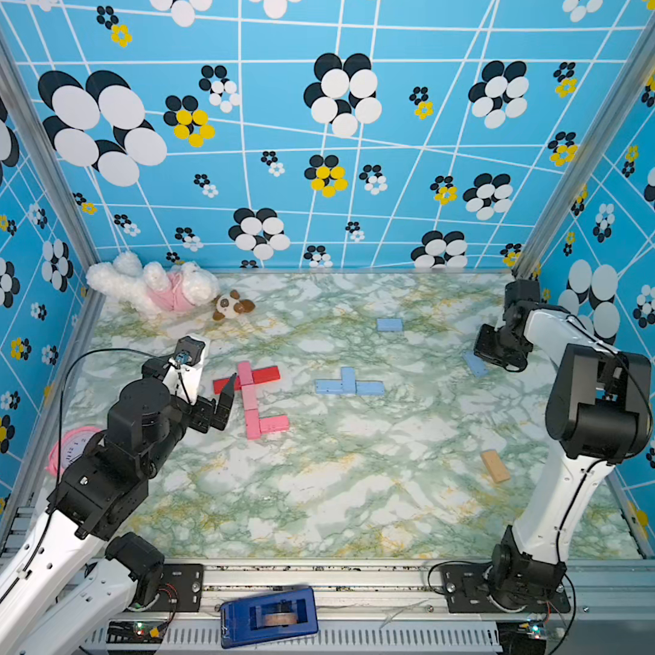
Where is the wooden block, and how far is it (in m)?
(494, 463), 0.883 m
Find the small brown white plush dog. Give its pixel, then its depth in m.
(232, 304), 1.111 m
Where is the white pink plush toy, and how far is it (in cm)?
(130, 286), 106.5 cm
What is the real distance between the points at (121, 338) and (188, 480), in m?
0.401
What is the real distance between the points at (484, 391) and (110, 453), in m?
0.809
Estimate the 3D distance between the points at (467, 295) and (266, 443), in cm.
66.1
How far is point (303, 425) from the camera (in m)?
0.946
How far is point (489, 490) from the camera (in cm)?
85.2
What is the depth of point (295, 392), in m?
0.994
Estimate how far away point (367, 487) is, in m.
0.864
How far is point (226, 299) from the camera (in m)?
1.121
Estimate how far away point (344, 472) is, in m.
0.882
